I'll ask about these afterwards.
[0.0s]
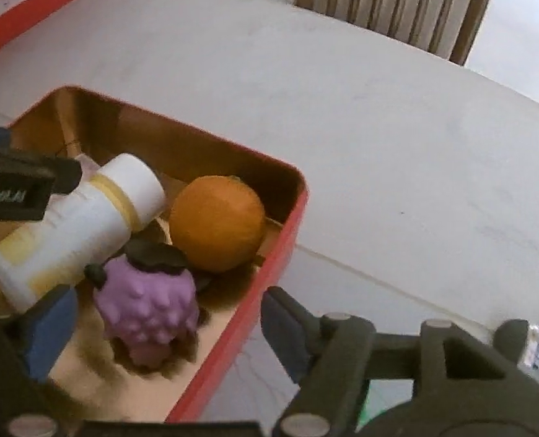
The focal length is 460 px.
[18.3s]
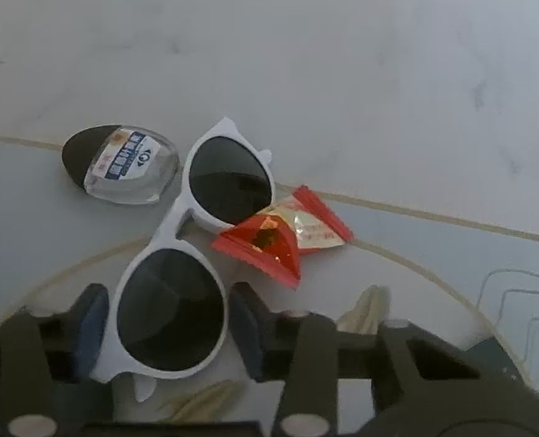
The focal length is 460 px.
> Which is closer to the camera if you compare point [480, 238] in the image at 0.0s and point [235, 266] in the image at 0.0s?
point [235, 266] in the image at 0.0s
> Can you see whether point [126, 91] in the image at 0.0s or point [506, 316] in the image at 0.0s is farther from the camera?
point [126, 91] in the image at 0.0s
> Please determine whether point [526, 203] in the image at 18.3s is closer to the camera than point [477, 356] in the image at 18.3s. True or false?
false
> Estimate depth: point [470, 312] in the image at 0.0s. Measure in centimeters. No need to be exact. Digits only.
28
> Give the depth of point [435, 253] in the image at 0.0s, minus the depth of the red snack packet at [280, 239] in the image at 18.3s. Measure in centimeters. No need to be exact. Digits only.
14
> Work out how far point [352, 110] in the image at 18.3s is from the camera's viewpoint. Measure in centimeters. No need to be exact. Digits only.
24
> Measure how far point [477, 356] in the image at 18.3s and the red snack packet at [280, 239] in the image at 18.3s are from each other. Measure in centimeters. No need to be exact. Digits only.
9
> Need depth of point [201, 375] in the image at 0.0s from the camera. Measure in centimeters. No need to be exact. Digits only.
18
